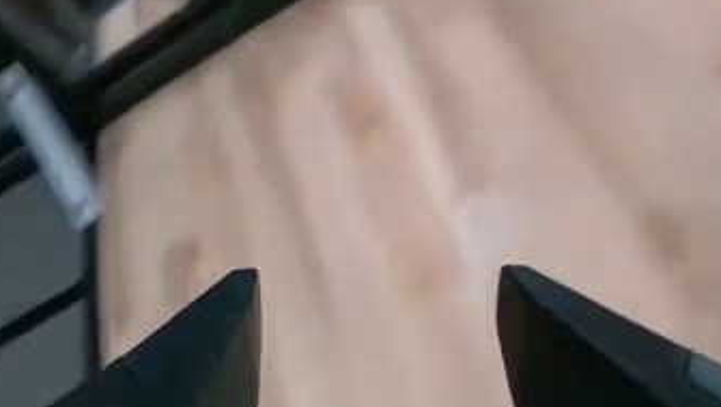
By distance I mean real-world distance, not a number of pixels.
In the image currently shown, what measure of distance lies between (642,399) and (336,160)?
0.449m

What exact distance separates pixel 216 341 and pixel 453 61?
1.491ft

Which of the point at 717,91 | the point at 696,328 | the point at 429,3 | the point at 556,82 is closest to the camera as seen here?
the point at 696,328

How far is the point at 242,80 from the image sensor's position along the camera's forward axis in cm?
61.5

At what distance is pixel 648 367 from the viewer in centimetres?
7.4

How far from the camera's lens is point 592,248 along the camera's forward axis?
0.392 metres

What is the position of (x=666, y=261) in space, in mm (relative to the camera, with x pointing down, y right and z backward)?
(30, 158, -371)

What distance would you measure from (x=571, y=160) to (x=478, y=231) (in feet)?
0.227

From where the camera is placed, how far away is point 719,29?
423 millimetres

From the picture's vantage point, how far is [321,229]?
0.488 meters

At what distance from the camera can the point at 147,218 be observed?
0.581m

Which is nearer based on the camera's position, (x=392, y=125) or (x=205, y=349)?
(x=205, y=349)

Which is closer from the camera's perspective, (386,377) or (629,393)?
(629,393)

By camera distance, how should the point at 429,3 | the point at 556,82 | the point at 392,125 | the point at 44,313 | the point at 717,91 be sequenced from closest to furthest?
1. the point at 717,91
2. the point at 556,82
3. the point at 392,125
4. the point at 429,3
5. the point at 44,313

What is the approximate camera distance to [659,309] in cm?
36.1

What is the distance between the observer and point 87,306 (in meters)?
0.558

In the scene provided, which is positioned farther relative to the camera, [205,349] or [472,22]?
[472,22]

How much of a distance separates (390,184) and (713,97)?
0.658 feet

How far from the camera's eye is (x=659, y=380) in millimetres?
71

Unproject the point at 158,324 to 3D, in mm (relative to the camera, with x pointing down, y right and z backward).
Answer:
(89, -150, -515)

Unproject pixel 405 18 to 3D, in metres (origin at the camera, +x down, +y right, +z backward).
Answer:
(-0.147, 0.035, -0.558)

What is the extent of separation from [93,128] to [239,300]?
641mm

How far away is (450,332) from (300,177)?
179mm
